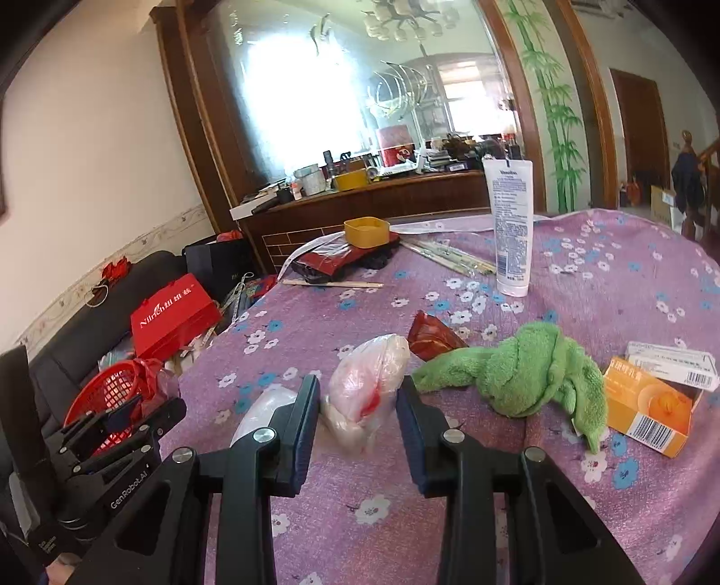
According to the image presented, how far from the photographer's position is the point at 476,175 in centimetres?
61.5

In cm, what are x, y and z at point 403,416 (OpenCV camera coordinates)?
(1.8, 3.8, 9.4)

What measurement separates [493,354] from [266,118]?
53.96 inches

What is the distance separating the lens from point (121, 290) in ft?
3.025

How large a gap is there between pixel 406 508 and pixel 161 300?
1123 mm

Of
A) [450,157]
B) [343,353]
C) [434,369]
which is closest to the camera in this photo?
[434,369]

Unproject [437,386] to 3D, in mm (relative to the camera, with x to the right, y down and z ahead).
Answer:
(65, 60, 207)

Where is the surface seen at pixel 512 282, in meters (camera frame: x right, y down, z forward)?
(0.185, -0.034, 0.286)

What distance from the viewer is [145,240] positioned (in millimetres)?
1164

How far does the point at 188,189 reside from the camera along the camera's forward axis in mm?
1353

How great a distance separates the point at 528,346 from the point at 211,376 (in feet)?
1.132

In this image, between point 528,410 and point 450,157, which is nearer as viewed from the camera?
point 528,410

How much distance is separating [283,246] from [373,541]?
3.719ft

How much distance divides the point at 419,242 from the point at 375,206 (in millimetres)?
378

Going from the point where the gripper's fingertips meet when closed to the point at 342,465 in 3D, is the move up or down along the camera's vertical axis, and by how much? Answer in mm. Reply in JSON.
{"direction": "down", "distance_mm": 79}

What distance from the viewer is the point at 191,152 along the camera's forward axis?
1.093 m

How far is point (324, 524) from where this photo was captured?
0.475 feet

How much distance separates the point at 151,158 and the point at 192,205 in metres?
0.430

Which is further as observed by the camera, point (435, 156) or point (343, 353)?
point (435, 156)

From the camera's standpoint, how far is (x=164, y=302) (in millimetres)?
895

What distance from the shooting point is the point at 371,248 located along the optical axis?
0.445 meters

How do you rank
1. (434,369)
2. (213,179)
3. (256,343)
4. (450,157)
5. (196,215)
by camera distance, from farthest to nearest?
(196,215)
(213,179)
(450,157)
(256,343)
(434,369)

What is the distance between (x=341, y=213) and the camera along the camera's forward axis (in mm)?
880

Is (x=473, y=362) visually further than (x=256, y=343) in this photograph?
No

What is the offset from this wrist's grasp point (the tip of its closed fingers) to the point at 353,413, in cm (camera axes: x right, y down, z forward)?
(-0.2, 0.1, -3.3)

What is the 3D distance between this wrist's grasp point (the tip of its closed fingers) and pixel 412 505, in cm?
9.7

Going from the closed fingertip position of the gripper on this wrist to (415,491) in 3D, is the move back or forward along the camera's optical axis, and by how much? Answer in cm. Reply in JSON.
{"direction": "forward", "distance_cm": 2.3}
